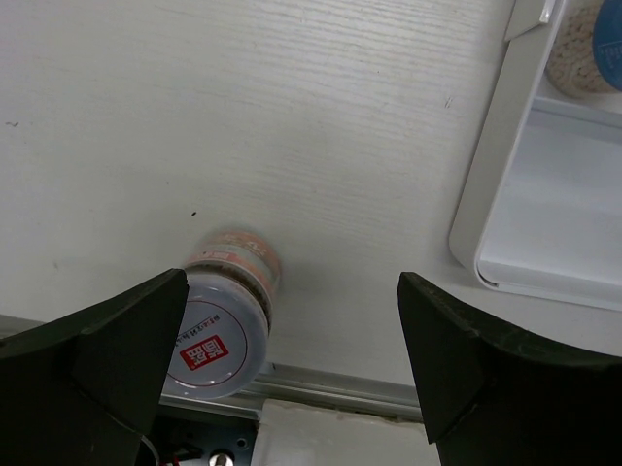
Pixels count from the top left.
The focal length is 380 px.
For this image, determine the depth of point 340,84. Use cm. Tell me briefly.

From the viewpoint of this photo, point 340,84 is 23.2 cm away.

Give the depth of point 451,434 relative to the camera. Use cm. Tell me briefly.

From where the picture was taken, point 451,434 is about 9.4 cm away.

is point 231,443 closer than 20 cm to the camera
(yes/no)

No

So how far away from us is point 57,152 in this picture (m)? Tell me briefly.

From the lens, point 57,152 is about 0.243 m away.

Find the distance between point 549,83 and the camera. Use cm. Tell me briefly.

Point 549,83 lies at roughly 22.4 cm from the camera.

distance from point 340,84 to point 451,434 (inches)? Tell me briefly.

Straight-line distance, point 340,84 to point 451,434: 7.8 in.

